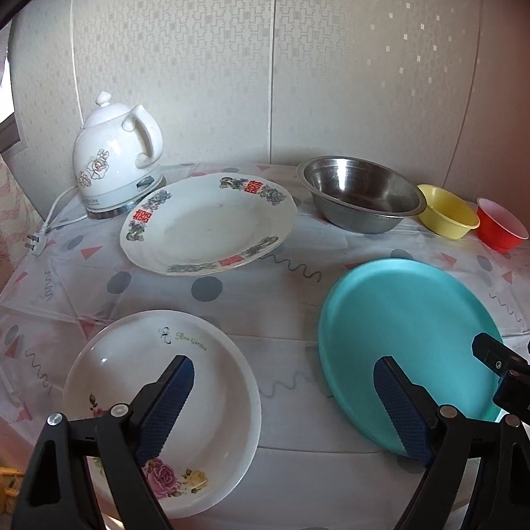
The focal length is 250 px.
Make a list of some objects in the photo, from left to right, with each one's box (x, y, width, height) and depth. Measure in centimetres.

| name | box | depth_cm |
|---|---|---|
| white floral round plate | [63, 310, 198, 208] | 13.9 |
| white ceramic electric kettle | [73, 91, 90, 126] | 25.8 |
| white floral round plate | [120, 173, 177, 103] | 29.5 |
| stainless steel bowl | [297, 156, 130, 77] | 35.5 |
| turquoise round tray | [318, 259, 184, 196] | 22.3 |
| yellow plastic bowl | [418, 184, 62, 55] | 34.9 |

